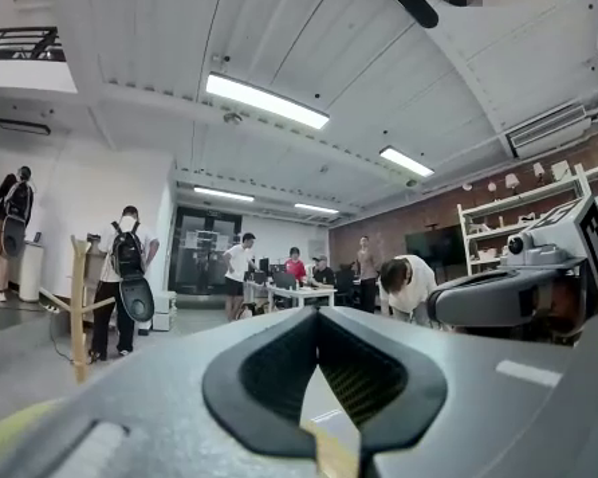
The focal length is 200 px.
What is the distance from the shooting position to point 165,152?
3.180 metres

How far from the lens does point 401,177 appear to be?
4.094 meters

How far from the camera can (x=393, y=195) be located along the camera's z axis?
521.3 cm

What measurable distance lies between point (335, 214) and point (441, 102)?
13.871 feet

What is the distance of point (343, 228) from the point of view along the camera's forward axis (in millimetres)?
6664

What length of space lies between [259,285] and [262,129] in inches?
123.69

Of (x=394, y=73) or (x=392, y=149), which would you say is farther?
(x=392, y=149)

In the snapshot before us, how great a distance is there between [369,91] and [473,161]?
9.988ft

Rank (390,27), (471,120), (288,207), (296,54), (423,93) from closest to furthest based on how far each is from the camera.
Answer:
(390,27) → (296,54) → (423,93) → (471,120) → (288,207)

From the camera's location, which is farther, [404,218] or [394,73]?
[404,218]

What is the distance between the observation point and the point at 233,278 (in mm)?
3790

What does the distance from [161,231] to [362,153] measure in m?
4.021

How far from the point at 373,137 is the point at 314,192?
2619mm

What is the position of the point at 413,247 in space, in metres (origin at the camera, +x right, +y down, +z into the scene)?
(2.684, 0.264, 4.338)

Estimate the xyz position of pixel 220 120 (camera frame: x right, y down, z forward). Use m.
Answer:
(-1.057, -1.512, 2.283)

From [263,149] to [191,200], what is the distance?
125.85 inches

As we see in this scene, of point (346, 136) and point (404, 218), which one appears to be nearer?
point (346, 136)

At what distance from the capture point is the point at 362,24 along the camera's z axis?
1.153 meters

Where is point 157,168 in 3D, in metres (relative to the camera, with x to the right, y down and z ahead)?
(-2.539, -1.166, 3.087)

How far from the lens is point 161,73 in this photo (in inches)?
64.13

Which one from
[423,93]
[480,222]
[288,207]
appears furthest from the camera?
[288,207]

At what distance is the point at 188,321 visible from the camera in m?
3.775

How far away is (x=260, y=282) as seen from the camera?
14.628 feet
